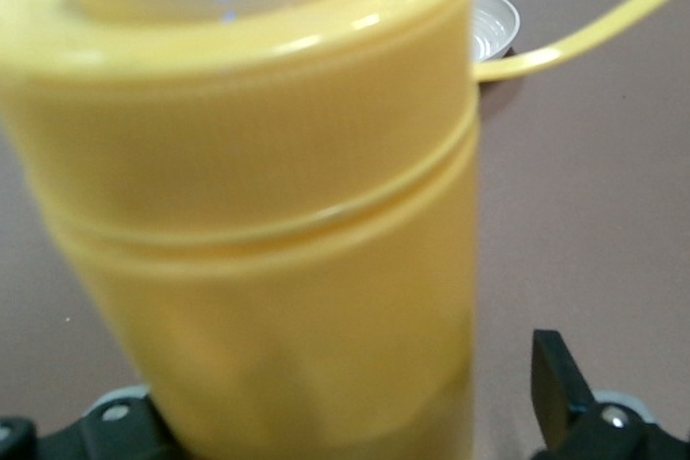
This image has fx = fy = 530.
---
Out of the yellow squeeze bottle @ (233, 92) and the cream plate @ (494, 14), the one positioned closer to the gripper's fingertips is the yellow squeeze bottle.
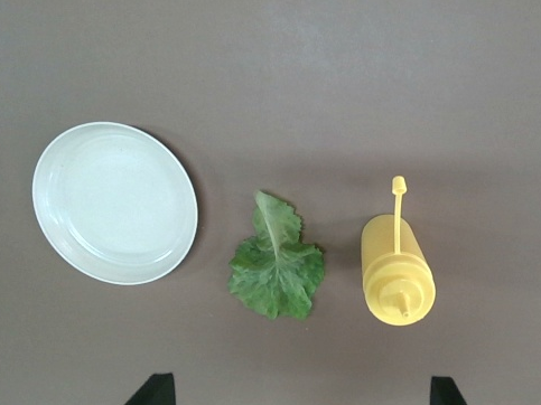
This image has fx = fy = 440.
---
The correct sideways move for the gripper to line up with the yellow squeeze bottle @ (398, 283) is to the right.
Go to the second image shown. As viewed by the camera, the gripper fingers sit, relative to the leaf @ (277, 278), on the right.
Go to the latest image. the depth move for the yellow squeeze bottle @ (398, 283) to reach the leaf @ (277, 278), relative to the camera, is farther
